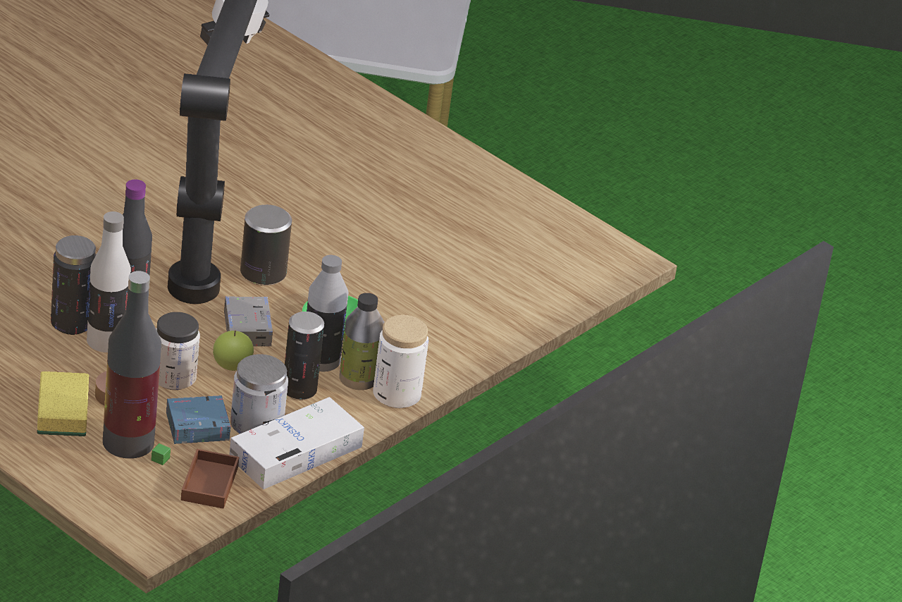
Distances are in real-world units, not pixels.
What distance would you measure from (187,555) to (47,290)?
64.2 centimetres

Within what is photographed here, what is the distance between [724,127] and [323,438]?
239.6cm

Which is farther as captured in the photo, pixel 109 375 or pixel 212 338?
pixel 212 338

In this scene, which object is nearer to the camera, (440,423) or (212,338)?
(212,338)

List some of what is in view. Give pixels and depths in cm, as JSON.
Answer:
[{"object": "can", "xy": [266, 244], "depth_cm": 493.9}]

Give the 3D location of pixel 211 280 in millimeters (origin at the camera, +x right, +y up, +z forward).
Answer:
(-373, 31, 4927)

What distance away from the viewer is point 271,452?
15.095 feet

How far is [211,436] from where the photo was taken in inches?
183.49

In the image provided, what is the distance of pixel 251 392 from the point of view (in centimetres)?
462.8

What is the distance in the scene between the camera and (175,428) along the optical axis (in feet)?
15.219

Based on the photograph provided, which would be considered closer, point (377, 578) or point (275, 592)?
point (377, 578)

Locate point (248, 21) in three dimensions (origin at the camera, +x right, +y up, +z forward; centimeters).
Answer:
(-31.1, 42.8, 484.9)

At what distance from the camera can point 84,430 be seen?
463.6 centimetres

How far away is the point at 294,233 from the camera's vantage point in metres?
5.114

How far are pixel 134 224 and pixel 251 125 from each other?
0.606 m

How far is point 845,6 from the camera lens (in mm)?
7121

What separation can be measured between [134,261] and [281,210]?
27.7 centimetres

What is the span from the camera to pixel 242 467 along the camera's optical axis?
15.152ft
